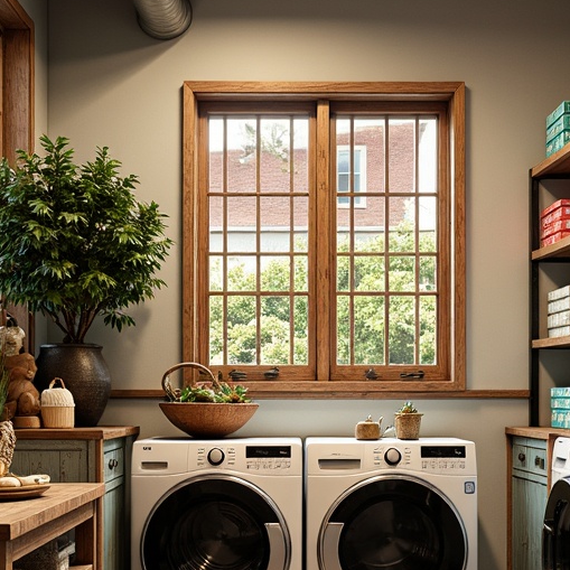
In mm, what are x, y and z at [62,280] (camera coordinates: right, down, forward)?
(-775, -14, 3480)

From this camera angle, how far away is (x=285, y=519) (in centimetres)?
354

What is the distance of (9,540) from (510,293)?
9.24ft

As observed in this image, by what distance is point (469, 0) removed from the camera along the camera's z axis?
4440 mm

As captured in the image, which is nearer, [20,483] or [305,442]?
[20,483]

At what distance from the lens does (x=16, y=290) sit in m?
3.44

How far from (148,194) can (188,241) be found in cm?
27

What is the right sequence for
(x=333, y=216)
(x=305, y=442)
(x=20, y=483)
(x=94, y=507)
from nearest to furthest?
(x=20, y=483)
(x=94, y=507)
(x=305, y=442)
(x=333, y=216)

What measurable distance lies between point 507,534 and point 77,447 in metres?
1.91

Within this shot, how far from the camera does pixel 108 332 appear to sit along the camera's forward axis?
4259 millimetres

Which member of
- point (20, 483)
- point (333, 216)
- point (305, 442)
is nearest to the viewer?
point (20, 483)

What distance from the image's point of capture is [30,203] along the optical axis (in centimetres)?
337

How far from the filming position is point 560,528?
333cm

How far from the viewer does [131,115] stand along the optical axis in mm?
4356

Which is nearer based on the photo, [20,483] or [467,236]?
[20,483]

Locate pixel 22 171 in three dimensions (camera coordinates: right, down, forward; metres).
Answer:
(-0.92, -0.39, 3.53)

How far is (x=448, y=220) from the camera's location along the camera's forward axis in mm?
4459

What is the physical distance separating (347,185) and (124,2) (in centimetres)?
125

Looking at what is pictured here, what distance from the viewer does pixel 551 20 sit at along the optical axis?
4.43 metres

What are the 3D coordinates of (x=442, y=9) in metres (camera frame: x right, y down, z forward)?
(0.69, -1.19, 4.43)

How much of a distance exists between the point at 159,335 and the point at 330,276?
31.5 inches

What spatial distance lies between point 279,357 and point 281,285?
324 millimetres

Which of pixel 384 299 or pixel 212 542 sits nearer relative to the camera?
pixel 212 542
